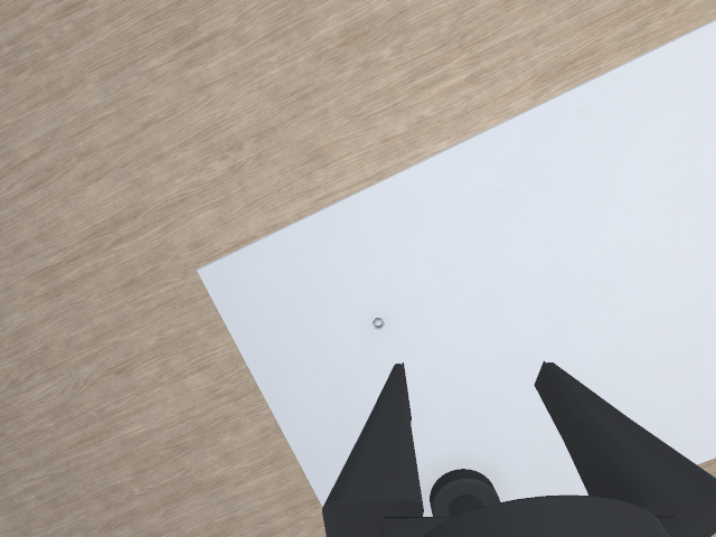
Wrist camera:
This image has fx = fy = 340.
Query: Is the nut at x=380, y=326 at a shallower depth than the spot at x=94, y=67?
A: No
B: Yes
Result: B
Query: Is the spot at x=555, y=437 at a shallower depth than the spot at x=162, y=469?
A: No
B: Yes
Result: B
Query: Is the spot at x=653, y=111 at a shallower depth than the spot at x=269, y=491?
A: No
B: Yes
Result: B
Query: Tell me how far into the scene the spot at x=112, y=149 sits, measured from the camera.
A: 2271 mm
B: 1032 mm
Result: B
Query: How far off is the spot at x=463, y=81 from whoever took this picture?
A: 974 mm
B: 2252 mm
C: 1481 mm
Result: A
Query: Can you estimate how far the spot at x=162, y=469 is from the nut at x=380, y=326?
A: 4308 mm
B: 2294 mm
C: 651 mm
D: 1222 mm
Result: D
